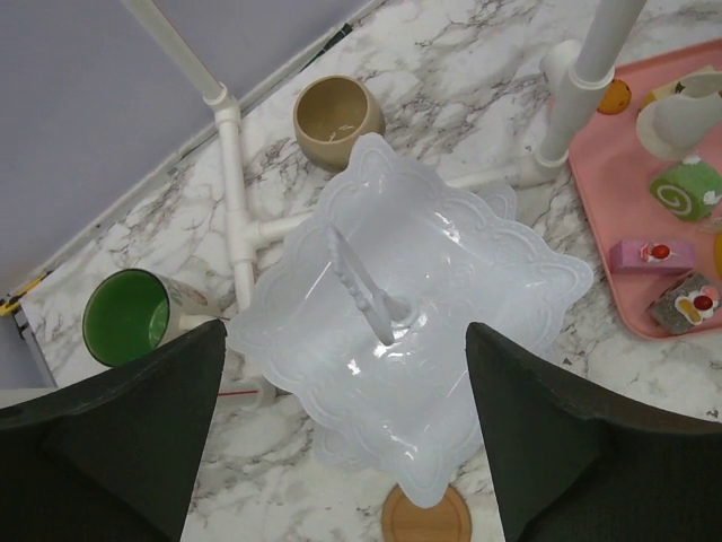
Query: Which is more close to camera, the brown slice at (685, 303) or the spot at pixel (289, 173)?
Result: The brown slice at (685, 303)
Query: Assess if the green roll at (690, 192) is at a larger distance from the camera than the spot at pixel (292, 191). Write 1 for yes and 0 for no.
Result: 0
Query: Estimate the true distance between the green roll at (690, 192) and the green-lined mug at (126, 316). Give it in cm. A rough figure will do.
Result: 60 centimeters
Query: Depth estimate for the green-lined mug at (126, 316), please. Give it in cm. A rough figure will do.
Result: 49 centimeters
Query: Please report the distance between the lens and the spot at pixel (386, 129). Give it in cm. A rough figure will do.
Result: 56 centimeters
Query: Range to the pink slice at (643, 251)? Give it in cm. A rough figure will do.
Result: 42 centimeters
